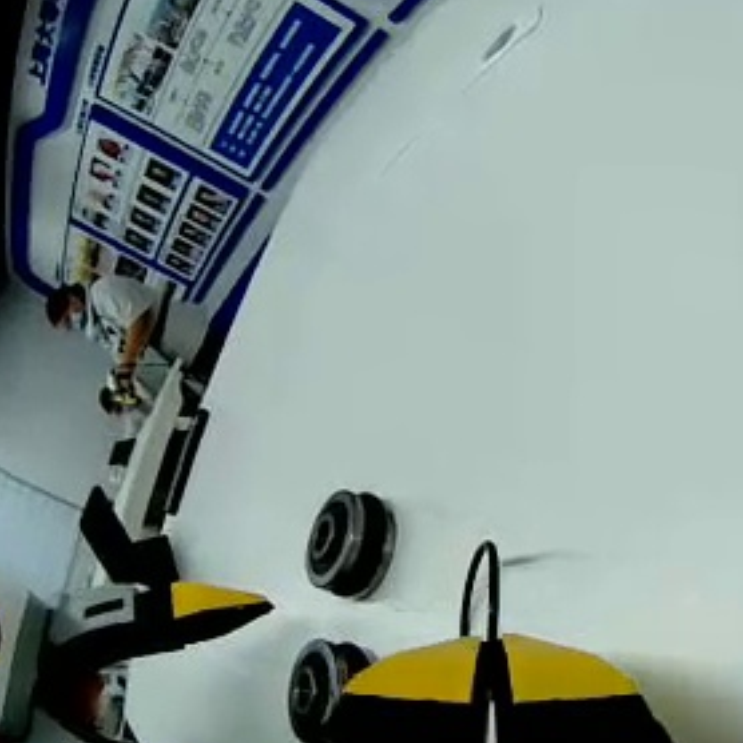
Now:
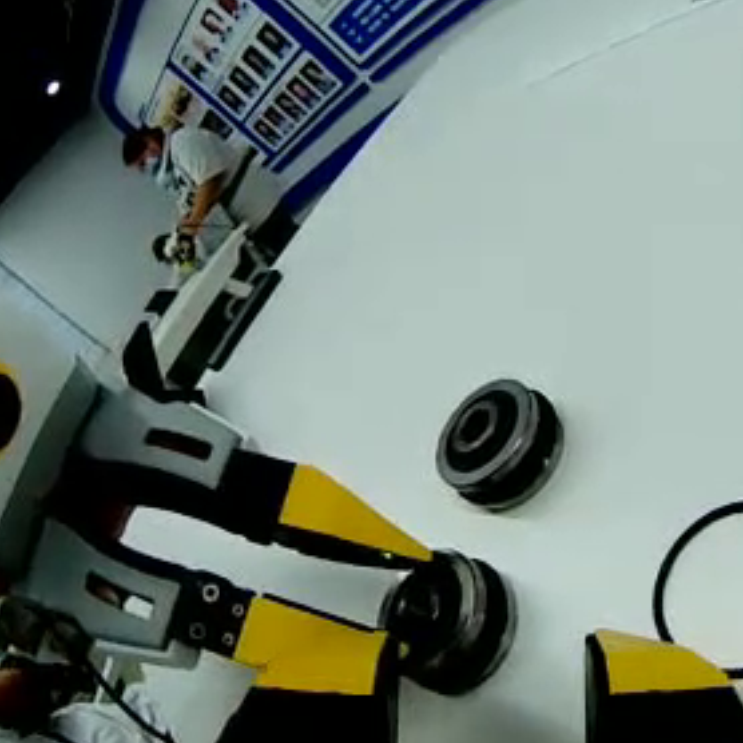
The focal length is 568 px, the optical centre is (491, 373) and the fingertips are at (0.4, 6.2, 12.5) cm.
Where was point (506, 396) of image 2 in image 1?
[340, 505]
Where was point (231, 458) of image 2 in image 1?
[135, 601]
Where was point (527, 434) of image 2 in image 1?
[358, 532]
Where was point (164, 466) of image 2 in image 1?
[101, 624]
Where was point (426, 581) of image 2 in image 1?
[307, 666]
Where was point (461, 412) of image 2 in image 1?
[315, 526]
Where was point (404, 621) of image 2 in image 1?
[298, 704]
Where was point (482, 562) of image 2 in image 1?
[347, 644]
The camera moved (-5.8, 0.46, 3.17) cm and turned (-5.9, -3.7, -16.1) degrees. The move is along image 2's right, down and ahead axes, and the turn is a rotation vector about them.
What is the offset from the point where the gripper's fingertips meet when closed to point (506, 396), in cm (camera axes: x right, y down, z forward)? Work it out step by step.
Match in image 1: (340, 505)
Lens distortion: small
With the camera's turn undone = (340, 505) rotated by (5.9, 3.7, 16.1) degrees = (359, 403)
Parallax in x = 359 - 506 = -147 px
Pixels from centre = 359 - 491 = -132 px
Depth = (focal length * move right - pixels from centre * move ahead) / parallax = (568 * (-5.8) - (-132) * 3.17) / (-147) = (-3294.4 - (-418.44)) / (-147) = -2875.96 / (-147) = 19.6 cm
Right of the camera = (x - centre x) * depth / focal length = (506 - 491) * 19.6 / 568 = 0.5 cm
Down from the camera = (y - centre y) * depth / focal length = (396 - 373) * 19.6 / 568 = 0.8 cm
From the fingertips = (right, down, depth) - fingertips = (0.5, 0.8, 19.6) - (0.4, 6.2, 12.5) = (0.1, -5.4, 7.1) cm
Between the fingers? no
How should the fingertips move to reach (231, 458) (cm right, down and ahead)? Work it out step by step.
Match in image 1: (135, 601)
Lens distortion: too large to triangulate
Depth: about 15.9 cm
Right of the camera: about -7.9 cm
Down from the camera: about 2.6 cm
From the fingertips = (right, down, depth) - fingertips = (-7.9, 2.6, 15.9) - (0.4, 6.2, 12.5) = (-8.3, -3.6, 3.4) cm
Between the fingers? no
